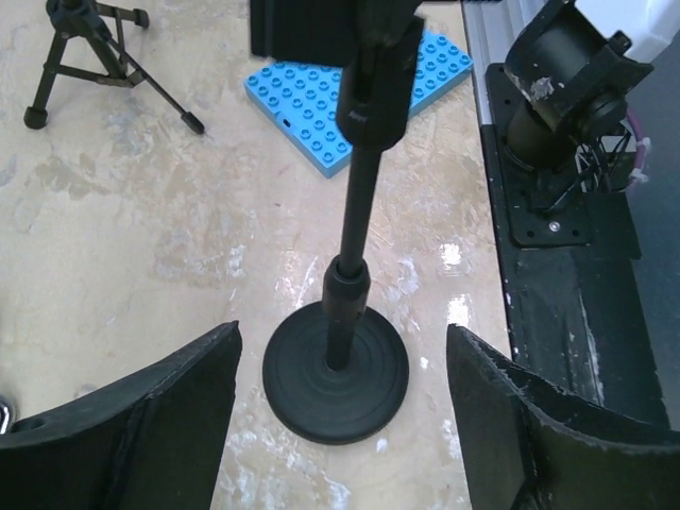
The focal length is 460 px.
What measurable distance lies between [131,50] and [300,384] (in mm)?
388

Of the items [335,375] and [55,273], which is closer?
[335,375]

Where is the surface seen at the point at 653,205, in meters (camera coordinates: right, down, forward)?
(0.288, -0.045, 0.398)

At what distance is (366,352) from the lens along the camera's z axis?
0.35 meters

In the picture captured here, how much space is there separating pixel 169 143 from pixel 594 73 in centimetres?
36.1

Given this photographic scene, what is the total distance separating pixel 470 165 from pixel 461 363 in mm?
338

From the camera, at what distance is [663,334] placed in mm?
356

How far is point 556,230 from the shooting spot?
1.254 feet

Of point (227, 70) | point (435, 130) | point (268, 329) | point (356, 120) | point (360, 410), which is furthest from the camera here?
point (227, 70)

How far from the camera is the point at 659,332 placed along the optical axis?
357 millimetres

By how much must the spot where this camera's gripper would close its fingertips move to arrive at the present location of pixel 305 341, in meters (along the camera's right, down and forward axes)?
(-0.027, 0.040, 0.201)

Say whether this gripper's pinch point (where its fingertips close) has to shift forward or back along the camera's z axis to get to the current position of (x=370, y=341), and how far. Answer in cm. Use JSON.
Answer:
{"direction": "forward", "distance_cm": 20.2}

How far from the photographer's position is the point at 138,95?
46.2 centimetres

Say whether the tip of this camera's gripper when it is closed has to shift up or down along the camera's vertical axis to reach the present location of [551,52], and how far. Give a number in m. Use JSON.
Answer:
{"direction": "up", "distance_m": 0.160}

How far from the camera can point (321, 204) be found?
415mm

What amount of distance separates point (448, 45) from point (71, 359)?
44.6cm

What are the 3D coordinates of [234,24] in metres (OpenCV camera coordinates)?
(-0.113, -0.246, 0.496)

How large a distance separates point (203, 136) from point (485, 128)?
272 mm

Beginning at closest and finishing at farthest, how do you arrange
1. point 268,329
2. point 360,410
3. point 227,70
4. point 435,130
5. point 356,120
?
point 356,120
point 360,410
point 268,329
point 435,130
point 227,70

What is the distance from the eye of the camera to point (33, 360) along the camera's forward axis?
36.9cm

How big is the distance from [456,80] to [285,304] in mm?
280

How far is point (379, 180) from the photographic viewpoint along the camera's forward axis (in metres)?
0.42

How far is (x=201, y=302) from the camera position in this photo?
0.38 meters

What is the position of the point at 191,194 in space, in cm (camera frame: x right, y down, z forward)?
(-13.3, -5.4, 42.1)

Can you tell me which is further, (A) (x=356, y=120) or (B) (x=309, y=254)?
(B) (x=309, y=254)

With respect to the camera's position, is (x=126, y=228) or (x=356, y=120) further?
(x=126, y=228)

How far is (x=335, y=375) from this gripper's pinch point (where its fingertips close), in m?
0.20
